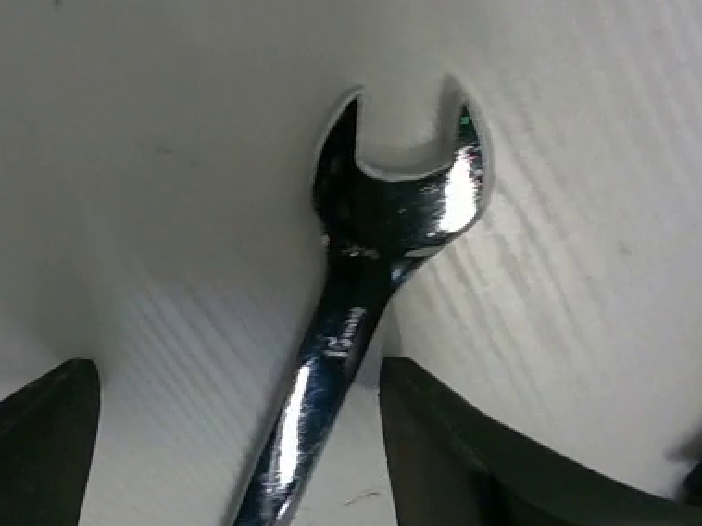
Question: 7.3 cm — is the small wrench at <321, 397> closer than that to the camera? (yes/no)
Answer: no

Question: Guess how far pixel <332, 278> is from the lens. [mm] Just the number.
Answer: 135

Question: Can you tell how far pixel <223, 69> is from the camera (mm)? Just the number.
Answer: 119

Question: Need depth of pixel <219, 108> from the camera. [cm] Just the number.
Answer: 12.1

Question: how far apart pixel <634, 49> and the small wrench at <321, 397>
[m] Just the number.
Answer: 0.084

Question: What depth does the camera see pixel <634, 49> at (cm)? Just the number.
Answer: 12.6

